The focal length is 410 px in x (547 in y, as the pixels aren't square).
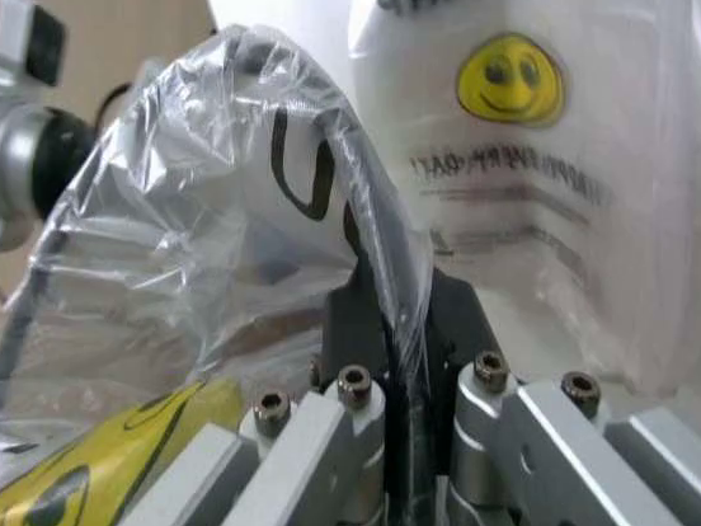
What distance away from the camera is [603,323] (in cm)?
34.5

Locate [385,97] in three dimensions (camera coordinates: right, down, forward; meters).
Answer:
(0.036, -0.127, 0.427)

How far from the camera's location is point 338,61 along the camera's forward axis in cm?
59.6

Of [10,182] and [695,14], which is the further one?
[10,182]

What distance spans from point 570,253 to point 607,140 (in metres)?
0.095

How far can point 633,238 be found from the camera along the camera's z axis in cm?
29.7

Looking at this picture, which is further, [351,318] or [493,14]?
[493,14]

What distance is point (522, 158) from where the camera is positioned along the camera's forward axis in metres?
0.395

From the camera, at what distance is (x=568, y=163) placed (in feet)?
1.126

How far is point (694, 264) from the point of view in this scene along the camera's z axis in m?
0.260

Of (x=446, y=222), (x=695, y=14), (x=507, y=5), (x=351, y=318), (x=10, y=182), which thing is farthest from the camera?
(x=446, y=222)

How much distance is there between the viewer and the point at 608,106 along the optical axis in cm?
28.9

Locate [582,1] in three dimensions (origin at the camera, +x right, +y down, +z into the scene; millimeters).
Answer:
(160, -135, 288)

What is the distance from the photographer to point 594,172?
1.040 ft

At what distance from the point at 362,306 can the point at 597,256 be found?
0.300m

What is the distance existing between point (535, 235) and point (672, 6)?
0.661 ft

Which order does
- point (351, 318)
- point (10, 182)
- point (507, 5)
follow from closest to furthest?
point (351, 318) → point (10, 182) → point (507, 5)

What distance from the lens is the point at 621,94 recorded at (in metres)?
0.276

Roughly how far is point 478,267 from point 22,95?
422 mm

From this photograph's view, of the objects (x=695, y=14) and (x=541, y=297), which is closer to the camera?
(x=695, y=14)

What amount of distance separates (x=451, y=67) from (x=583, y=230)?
0.164 m

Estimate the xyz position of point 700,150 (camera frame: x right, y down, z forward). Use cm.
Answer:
(20.0, -4.8, 23.8)

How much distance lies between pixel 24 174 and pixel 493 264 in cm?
41.7
